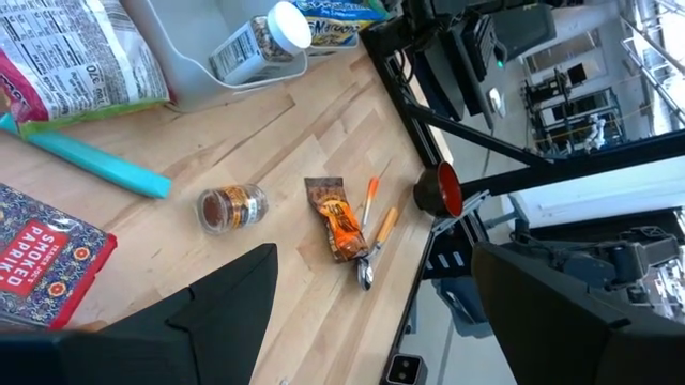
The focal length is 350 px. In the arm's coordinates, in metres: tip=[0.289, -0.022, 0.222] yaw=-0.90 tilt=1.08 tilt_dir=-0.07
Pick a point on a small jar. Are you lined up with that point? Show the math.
Small jar: at (231, 206)
Going straight down, the gripper lands at: (104, 294)
Offset right in the picture ≈ 0.071 m
Offset up in the picture ≈ 0.078 m
Picture right, in the arm's axes = (cos(yaw), sin(yaw)) = (cos(-0.90), sin(-0.90)) = (0.622, -0.783)
Picture up, in the arm's axes = (-sin(yaw), cos(yaw)) = (0.783, 0.622)
Move = offset right × picture right + offset up × picture up = 0.071 × (0.622, -0.783) + 0.078 × (0.783, 0.622) = (0.105, -0.007) m
Goal = tip + move = (0.289, -0.022) + (0.105, -0.007) = (0.394, -0.029) m
Length of the move = √(0.105² + (-0.007)²) = 0.105 m
Lined up (within 0.02 m)? 0.105 ≥ 0.02, so no
